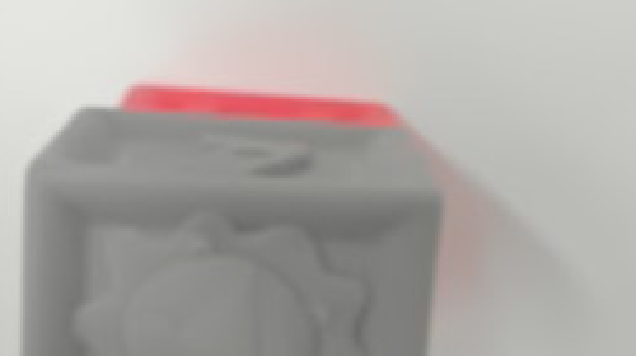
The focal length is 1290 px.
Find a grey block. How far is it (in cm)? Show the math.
Position in the image: (232, 270)
Endpoints: (26, 322), (425, 345)
Size in pixels = √((425 − 26)² + (345 − 322)²) = 400 px
Real size ≈ 5.3 cm
Distance from the camera = focal length × real size ÷ size in pixels = 1290 × 5.3 ÷ 400 = 17.1 cm
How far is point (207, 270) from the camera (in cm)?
16.9
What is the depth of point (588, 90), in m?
0.267
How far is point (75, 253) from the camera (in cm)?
16.8
